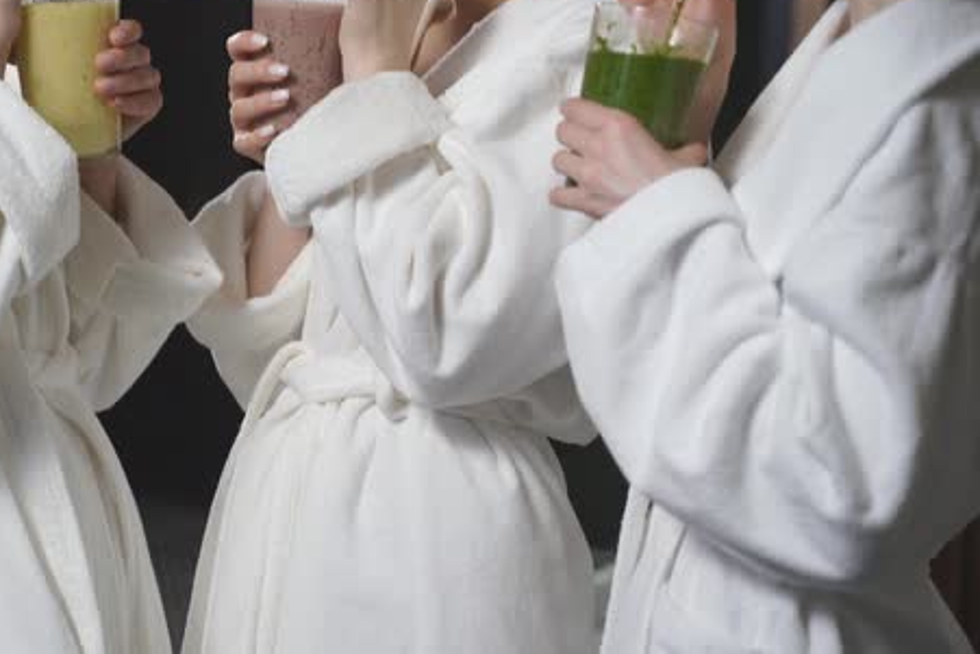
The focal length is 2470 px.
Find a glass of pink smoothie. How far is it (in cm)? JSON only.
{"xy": [303, 35], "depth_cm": 208.6}
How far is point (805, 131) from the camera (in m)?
1.73
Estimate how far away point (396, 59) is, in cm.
203.1
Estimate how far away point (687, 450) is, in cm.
169.9
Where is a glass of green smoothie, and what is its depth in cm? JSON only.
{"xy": [70, 59], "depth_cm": 202.0}
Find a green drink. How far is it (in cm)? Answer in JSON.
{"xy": [648, 68], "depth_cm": 177.9}
